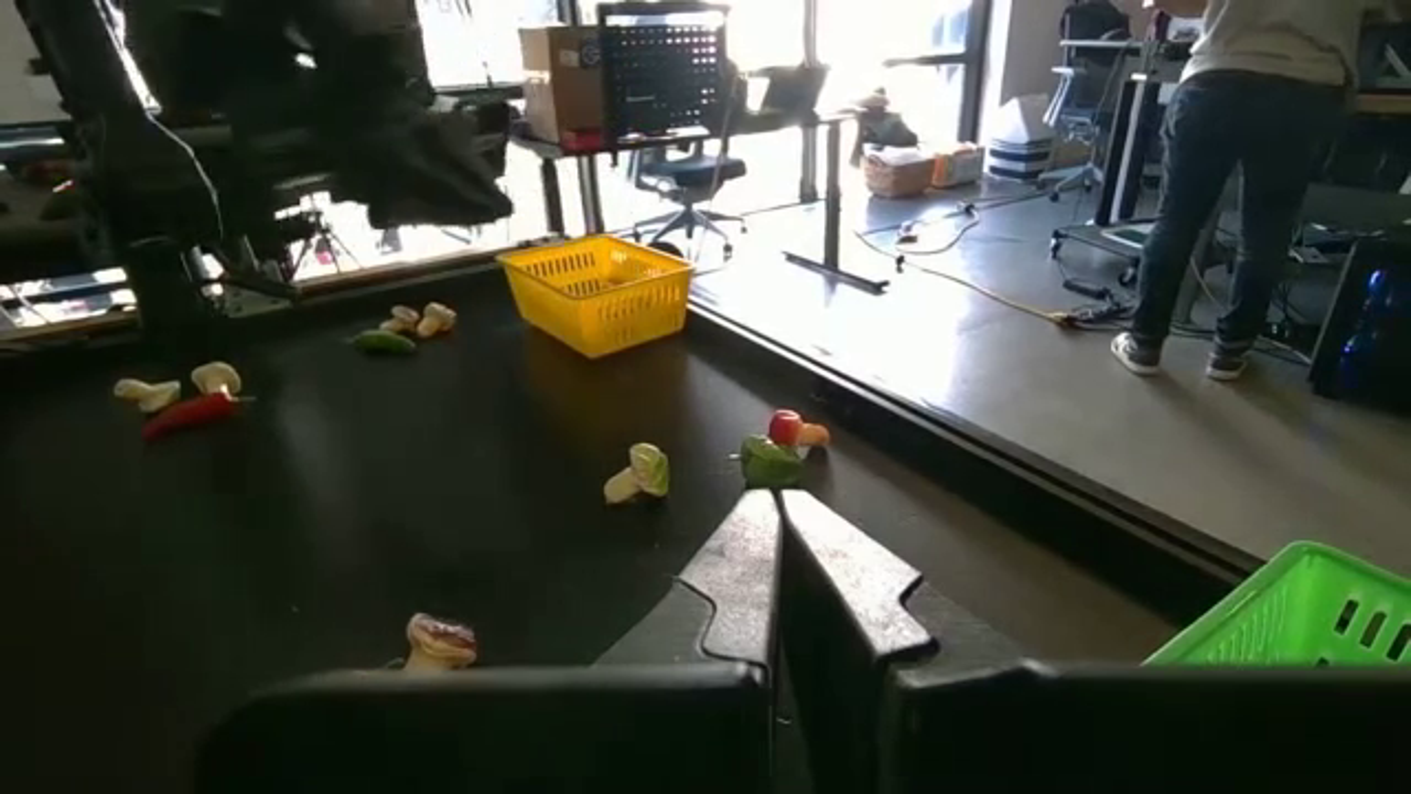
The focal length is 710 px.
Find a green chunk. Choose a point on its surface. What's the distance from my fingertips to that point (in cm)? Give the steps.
Where the fingertips would meet: pixel (788, 520), depth ≈ 10.9 cm
Green chunk: pixel (772, 464), depth ≈ 38.3 cm
Ahead = object depth - fingertip depth = 38.3 - 10.9 = 27.4 cm
Right of the fingertips ≈ 1.8 cm
Down from the fingertips ≈ 1.6 cm
Straight-line distance = sqrt(ahead^2 + right^2 + down^2) = sqrt(27.4^2 + 1.8^2 + 1.6^2) = 27.5 cm
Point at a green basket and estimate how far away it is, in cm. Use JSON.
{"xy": [1315, 614], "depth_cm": 24.6}
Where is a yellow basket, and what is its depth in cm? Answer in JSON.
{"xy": [609, 316], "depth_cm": 54.7}
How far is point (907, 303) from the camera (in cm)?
320.7
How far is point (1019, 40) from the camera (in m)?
4.317
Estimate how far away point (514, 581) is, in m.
0.334
